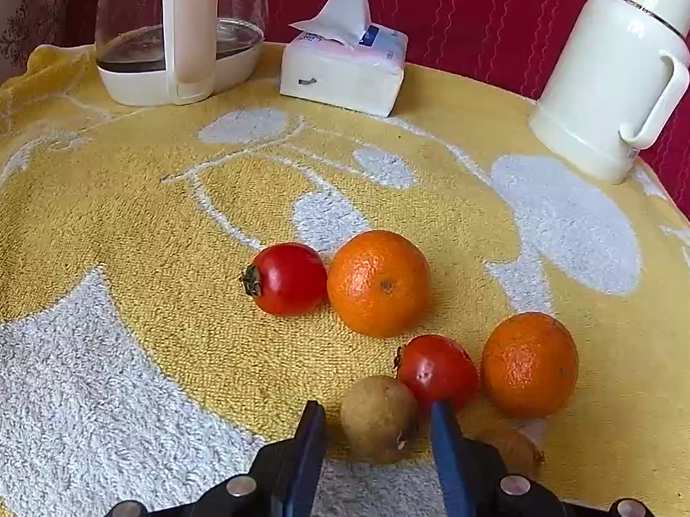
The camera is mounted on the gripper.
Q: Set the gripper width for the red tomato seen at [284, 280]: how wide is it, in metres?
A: 0.031 metres.
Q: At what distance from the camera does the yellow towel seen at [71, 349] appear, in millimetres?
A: 116 millimetres.
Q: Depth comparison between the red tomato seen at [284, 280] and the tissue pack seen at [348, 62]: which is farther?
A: The tissue pack.
